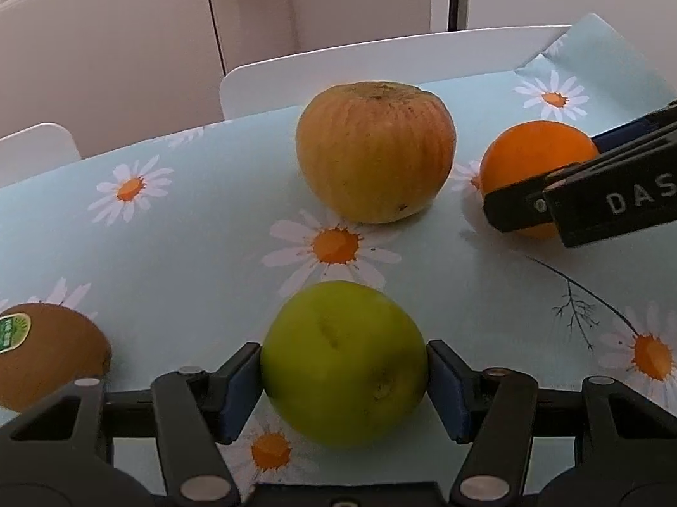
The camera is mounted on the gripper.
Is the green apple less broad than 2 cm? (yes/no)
No
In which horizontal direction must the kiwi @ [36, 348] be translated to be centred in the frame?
Right
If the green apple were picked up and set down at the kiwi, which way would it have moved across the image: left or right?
Left
